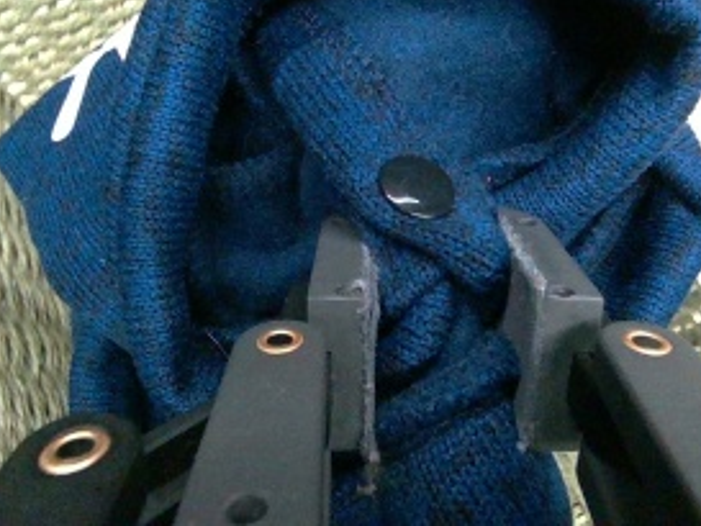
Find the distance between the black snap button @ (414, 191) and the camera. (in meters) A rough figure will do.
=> That's 0.09 meters.
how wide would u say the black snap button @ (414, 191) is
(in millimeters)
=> Looks like 12 millimeters.
